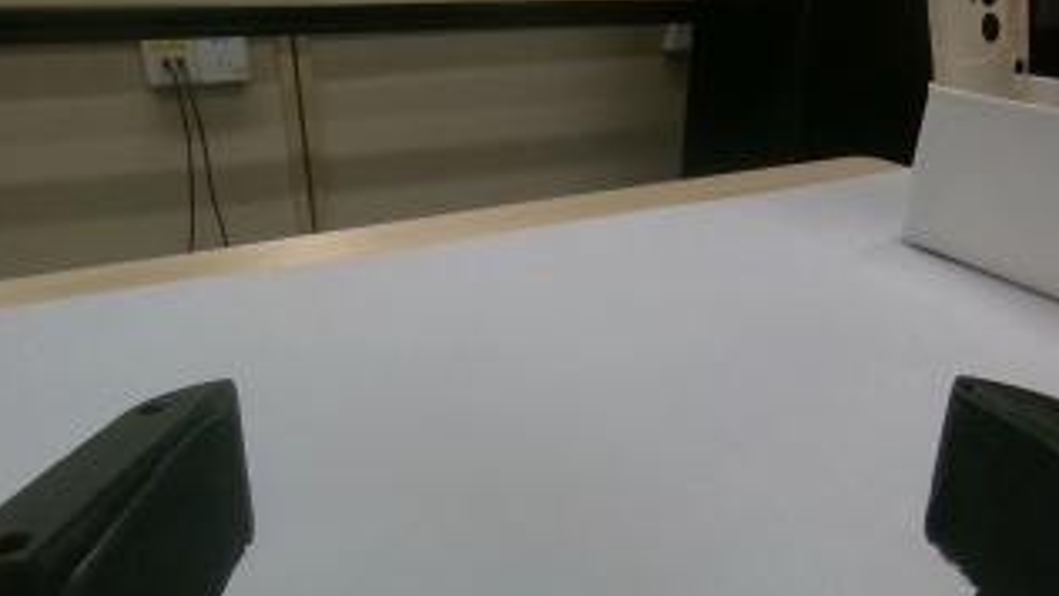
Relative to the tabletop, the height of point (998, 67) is 10.2 cm.
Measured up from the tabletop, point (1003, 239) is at 2.6 cm.
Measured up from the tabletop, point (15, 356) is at 0.0 cm.
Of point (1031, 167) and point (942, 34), point (1031, 167) is lower.
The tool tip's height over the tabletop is 10.0 cm.
